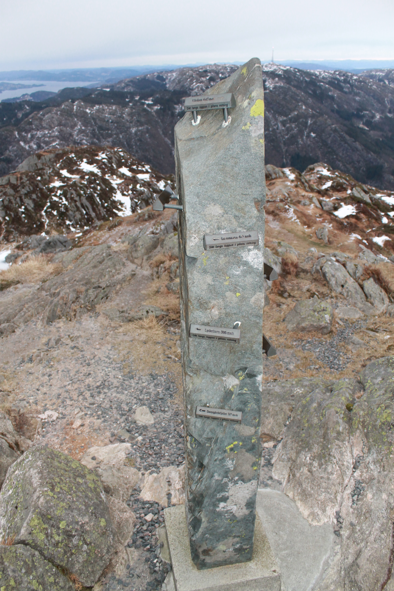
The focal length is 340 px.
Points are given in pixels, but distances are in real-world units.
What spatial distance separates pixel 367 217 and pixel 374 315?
31.2 meters

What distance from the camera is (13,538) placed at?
4.27 meters

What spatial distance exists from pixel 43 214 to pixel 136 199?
1673 centimetres

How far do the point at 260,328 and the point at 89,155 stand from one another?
73.5 metres

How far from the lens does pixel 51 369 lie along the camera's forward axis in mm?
10516

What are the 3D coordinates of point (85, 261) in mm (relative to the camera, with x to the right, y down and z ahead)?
(-5762, -1777, 17562)

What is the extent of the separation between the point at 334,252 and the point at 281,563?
19099mm

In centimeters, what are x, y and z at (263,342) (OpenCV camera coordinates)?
(74, 53, 377)

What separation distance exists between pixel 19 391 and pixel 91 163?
63.7m

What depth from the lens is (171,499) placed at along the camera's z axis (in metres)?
6.14

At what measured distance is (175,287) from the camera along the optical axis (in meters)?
14.3

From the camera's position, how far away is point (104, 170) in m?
64.8

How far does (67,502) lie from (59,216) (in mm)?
53946

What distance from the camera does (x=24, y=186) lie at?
54000mm

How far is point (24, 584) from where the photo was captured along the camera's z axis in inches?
149

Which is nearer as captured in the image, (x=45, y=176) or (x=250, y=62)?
(x=250, y=62)

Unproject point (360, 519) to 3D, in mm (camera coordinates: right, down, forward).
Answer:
(2326, 3200, 4824)

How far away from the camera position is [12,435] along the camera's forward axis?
7062 mm

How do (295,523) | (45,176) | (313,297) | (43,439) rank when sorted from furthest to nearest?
(45,176) → (313,297) → (43,439) → (295,523)

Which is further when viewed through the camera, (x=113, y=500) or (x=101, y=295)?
(x=101, y=295)

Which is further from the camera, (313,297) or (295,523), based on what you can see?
(313,297)

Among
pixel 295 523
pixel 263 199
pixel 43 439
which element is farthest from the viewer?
pixel 43 439

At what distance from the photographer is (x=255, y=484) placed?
4133 millimetres
